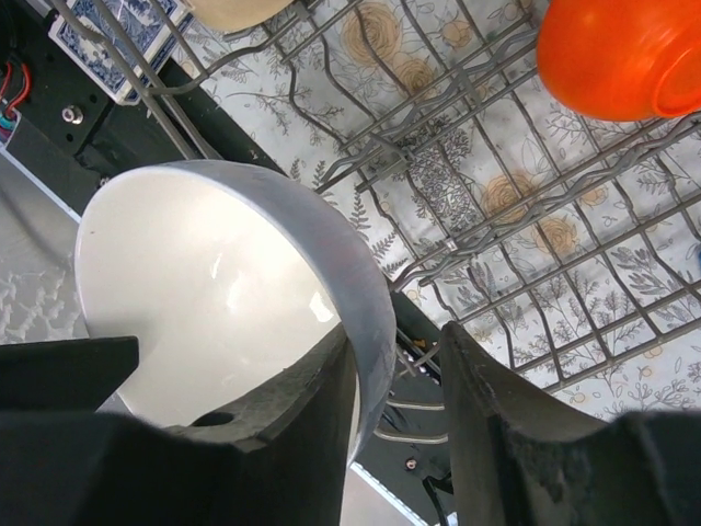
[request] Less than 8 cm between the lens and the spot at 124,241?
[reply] No.
